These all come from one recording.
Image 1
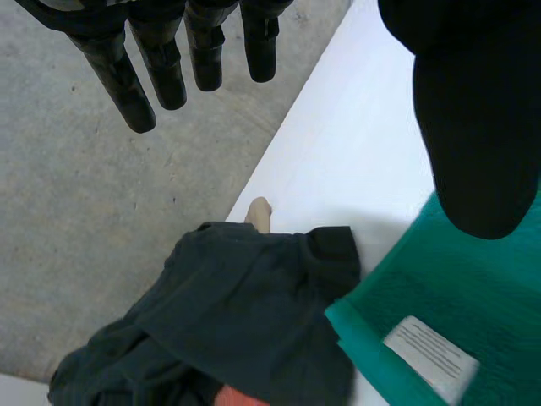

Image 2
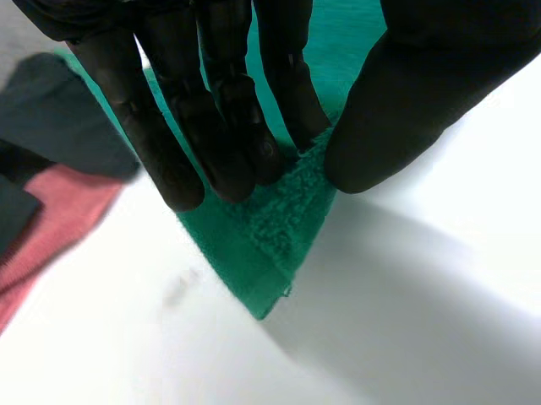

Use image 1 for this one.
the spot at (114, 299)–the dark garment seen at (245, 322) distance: 405 mm
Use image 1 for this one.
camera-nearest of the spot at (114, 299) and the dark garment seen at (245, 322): the dark garment seen at (245, 322)
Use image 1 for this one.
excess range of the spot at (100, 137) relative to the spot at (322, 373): 309 mm
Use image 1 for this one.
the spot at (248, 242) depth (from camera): 312 mm
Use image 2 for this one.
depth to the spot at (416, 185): 204 mm
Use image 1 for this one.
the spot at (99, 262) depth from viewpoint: 549 mm
